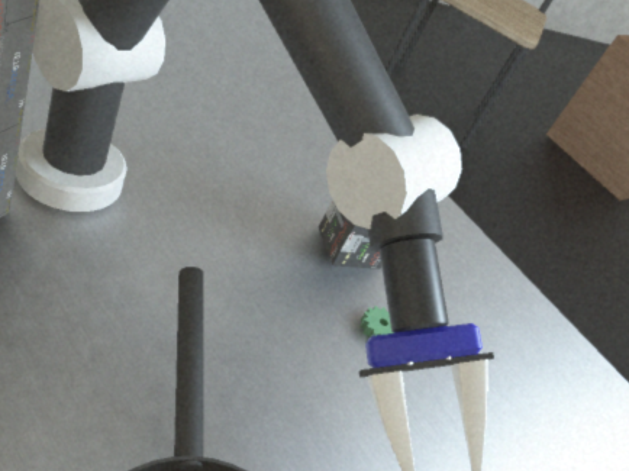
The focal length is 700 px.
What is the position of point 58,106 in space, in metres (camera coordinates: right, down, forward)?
(-0.258, -0.130, 0.726)

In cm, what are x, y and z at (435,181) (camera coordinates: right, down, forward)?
(10.8, -4.8, 62.4)

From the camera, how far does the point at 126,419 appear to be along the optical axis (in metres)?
0.623

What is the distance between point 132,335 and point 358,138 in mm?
294

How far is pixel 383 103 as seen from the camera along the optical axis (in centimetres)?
59.5

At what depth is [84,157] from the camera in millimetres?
760

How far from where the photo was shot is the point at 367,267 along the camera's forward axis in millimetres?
900

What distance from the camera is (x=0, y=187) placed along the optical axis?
27.80 inches

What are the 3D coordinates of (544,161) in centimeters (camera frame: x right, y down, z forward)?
(93.0, -29.9, 282.4)

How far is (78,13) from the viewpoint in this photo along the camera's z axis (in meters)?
0.649

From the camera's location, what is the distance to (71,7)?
646 mm

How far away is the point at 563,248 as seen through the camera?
237.5cm

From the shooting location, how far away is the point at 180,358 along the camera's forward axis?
561 millimetres
